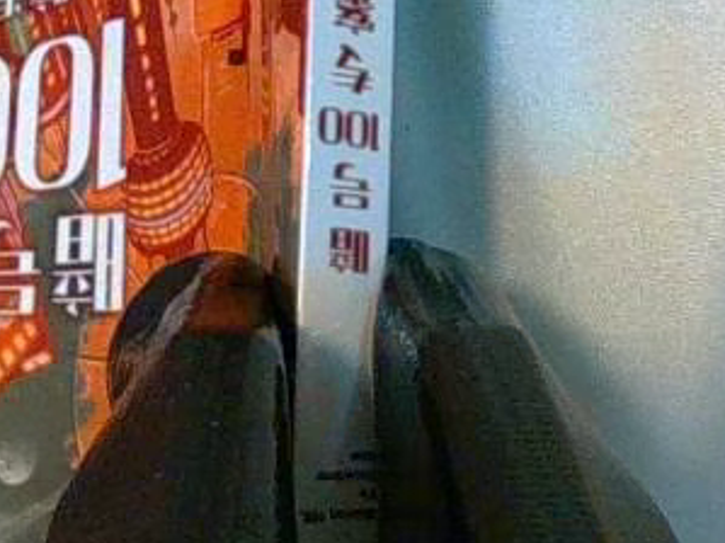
Who's farther from the camera here, the spot at (x=355, y=384) or the spot at (x=44, y=277)?
Answer:
spot at (x=44, y=277)
What's the distance from my viewpoint to the spot at (x=512, y=449) (inches)? Roughly is fine. Leave out the unit.
Answer:
3
Let me check the distance from the spot at (x=481, y=212) to the spot at (x=701, y=229). [inches] Roughly is fine. Leave out the unit.
Answer:
1
How far is the spot at (x=643, y=427) located from the spot at (x=44, y=277) (inches)? Roughly is fine. Leave out the unit.
Answer:
3
what depth is the spot at (x=161, y=81) at
[inches] Roughly is fine. Leave out the unit.
Answer:
5
